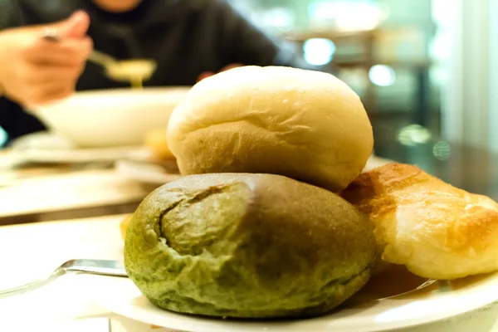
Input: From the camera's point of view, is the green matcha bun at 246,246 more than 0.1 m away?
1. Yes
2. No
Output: 1.
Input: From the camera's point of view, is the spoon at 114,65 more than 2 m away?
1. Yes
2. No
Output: 2.
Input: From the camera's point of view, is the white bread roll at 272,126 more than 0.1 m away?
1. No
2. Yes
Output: 2.
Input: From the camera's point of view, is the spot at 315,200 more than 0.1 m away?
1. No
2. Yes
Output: 2.
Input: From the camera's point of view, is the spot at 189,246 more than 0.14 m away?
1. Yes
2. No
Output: 1.
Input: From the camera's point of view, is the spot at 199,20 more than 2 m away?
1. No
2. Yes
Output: 1.
